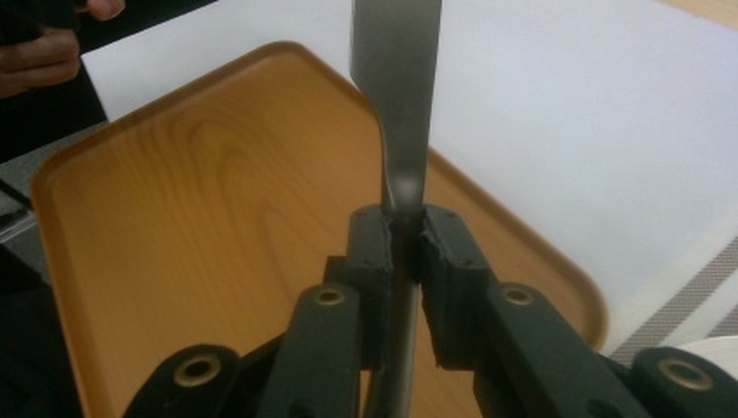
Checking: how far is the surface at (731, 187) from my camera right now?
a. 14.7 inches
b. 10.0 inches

b.

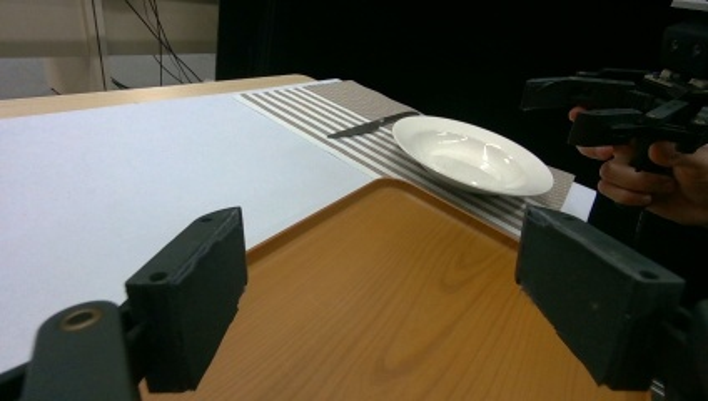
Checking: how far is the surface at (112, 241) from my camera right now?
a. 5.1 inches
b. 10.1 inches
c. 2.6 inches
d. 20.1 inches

b.

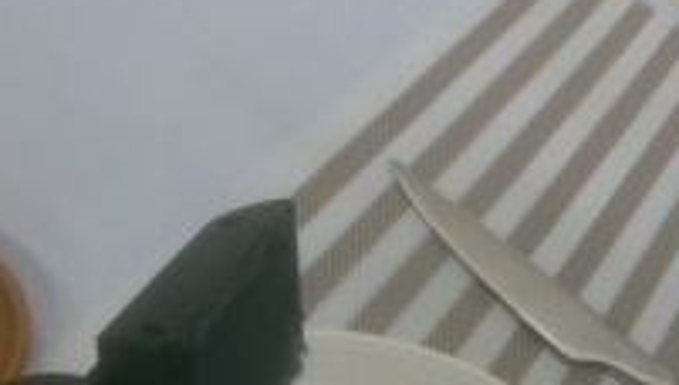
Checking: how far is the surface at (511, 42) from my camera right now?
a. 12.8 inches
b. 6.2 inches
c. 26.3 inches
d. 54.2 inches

a.

